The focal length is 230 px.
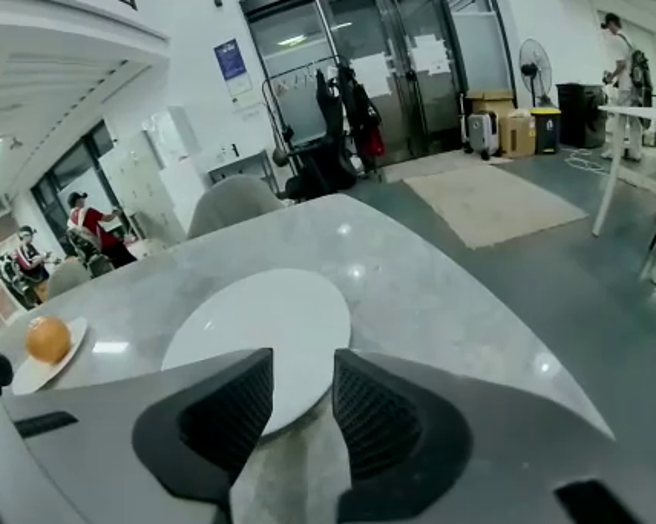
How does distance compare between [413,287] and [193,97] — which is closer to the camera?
[413,287]

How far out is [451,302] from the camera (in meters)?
0.17

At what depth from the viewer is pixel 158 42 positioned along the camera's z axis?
1579mm

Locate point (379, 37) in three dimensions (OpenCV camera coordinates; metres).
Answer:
(0.741, -2.800, 2.144)

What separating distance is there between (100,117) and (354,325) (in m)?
4.51

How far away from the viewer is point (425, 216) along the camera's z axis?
1.72m

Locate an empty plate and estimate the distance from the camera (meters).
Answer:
(262, 328), 0.189 meters

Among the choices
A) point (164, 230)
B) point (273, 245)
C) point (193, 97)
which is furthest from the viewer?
point (164, 230)

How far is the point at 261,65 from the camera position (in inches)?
84.93

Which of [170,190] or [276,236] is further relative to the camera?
[170,190]

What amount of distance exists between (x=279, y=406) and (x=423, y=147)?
11.644 ft

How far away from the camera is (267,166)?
8.573ft

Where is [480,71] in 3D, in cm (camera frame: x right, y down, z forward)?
(223.9, -257.7, 234.5)

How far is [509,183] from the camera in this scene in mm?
1791

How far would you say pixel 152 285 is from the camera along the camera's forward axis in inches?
12.04

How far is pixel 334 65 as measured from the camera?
2.24 metres

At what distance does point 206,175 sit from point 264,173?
0.73 metres

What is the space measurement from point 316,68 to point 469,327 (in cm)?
310.6
